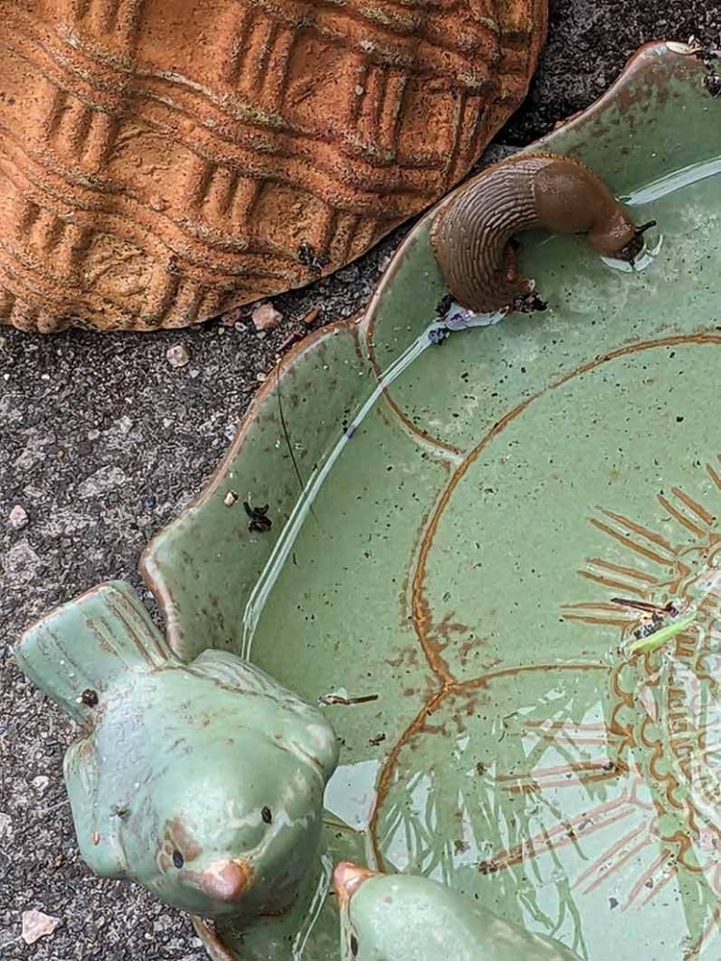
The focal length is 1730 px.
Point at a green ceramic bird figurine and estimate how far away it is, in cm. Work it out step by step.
Position in the image: (183, 761)
Endpoints: (55, 611), (295, 899)
Size in the image = √((295 − 55)² + (899 − 611)²) = 375 px
True size ≈ 9.0 cm
Depth = focal length × true size / size in the image = 1730 × 9.0 / 375 = 41.5 cm
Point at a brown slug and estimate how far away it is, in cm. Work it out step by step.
Position in the image: (523, 209)
Endpoints: (437, 259), (611, 194)
Size in the image = √((611 − 437)² + (259 − 194)²) = 186 px
True size ≈ 5.3 cm
Depth = focal length × true size / size in the image = 1730 × 5.3 / 186 = 49.3 cm
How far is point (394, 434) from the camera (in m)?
0.497
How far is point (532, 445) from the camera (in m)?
0.493
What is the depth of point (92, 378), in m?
0.528
